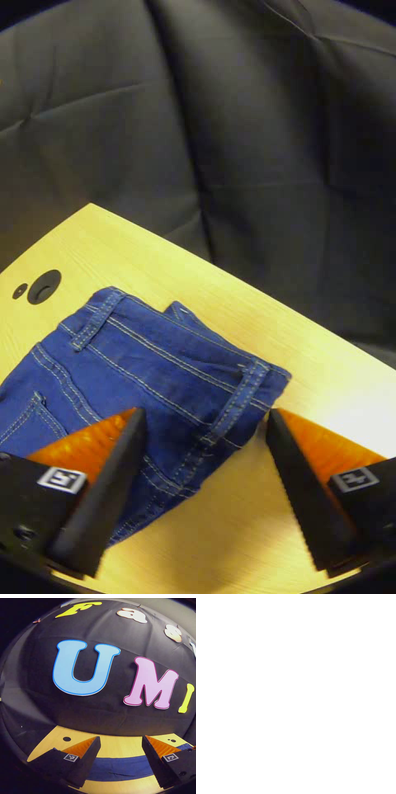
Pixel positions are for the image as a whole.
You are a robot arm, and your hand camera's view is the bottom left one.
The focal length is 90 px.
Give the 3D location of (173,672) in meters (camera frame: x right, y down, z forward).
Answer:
(0.453, -0.177, 0.367)

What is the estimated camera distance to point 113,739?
1.721 ft

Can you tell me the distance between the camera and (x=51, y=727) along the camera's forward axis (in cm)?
54.3

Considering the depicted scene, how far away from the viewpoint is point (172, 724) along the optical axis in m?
0.492

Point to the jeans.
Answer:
[122,766]

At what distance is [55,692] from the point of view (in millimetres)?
440

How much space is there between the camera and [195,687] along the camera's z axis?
0.386m

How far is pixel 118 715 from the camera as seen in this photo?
469mm

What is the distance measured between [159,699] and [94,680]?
0.388 meters

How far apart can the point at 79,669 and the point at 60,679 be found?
108mm

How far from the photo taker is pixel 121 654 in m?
0.372

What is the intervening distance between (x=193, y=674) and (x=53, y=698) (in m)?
1.051

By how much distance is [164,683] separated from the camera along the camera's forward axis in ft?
1.273

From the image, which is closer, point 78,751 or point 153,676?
point 78,751

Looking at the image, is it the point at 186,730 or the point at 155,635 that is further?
the point at 186,730

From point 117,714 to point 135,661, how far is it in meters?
0.335

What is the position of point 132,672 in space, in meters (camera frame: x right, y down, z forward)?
(0.167, -0.136, 0.393)

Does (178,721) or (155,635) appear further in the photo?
(178,721)
